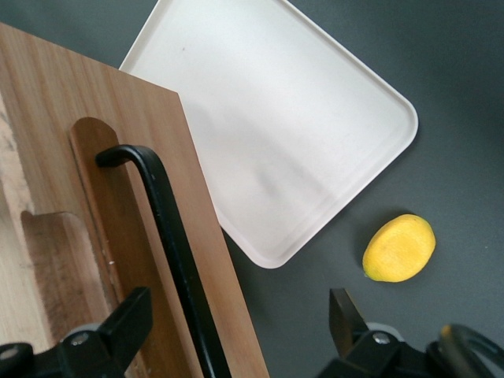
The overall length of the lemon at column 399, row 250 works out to 8.3 centimetres.
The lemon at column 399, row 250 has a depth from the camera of 31.2 centimetres.
